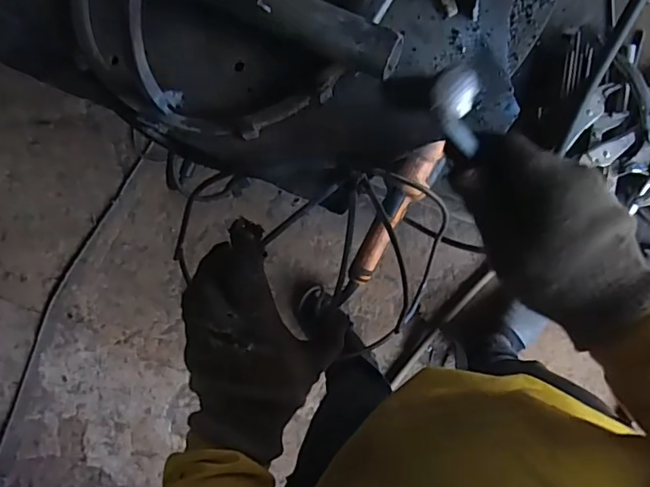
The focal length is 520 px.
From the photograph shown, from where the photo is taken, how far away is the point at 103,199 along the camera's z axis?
4.262 feet

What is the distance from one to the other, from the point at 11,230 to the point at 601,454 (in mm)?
1419

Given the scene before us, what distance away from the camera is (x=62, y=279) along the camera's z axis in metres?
1.32

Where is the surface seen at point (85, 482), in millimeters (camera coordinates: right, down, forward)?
(-597, 597, 1330)

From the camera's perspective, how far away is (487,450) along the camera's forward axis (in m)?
0.27

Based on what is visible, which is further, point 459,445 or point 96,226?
point 96,226

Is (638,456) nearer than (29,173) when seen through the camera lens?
Yes

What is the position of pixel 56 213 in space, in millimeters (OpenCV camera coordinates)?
(-664, -73, 1318)

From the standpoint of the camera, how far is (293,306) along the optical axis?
1.23 metres

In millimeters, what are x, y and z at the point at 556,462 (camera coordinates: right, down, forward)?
(116, 109, 257)

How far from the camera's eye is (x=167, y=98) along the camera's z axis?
0.39m

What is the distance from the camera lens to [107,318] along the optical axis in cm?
131.1

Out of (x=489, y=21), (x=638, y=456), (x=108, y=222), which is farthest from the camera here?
(x=108, y=222)

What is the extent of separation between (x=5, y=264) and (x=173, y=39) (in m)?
1.17

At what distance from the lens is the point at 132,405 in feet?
4.37

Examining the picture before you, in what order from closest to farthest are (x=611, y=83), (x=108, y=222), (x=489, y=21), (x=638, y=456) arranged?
(x=638, y=456), (x=489, y=21), (x=611, y=83), (x=108, y=222)

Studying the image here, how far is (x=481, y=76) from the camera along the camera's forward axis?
37.2 cm

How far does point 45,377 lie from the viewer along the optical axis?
133.3cm

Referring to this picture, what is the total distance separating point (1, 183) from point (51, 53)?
1.09 meters

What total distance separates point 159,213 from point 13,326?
0.46 metres

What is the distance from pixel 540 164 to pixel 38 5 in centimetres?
38.6

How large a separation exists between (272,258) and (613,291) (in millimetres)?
1014

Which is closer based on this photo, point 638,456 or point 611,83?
point 638,456
